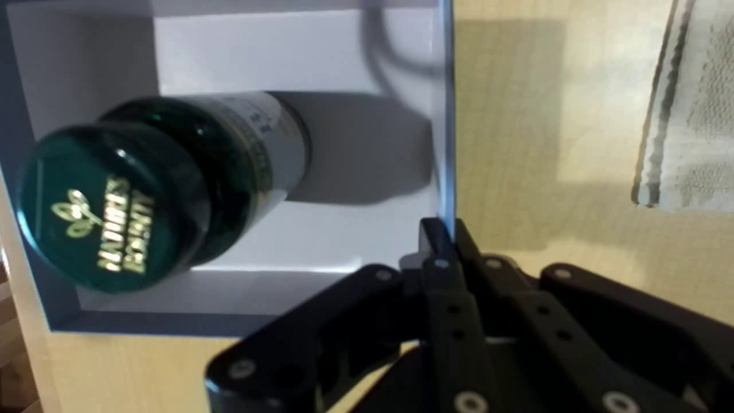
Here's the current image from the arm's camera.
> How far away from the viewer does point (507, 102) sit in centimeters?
That's 23.3 cm.
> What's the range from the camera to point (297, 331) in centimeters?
Estimated at 9.6 cm.
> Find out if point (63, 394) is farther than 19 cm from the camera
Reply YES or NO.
YES
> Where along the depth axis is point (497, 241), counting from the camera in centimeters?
Somewhere near 25.8 cm.
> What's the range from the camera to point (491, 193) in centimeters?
The depth is 24.9 cm.
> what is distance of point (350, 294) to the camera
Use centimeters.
11.0 cm, roughly.
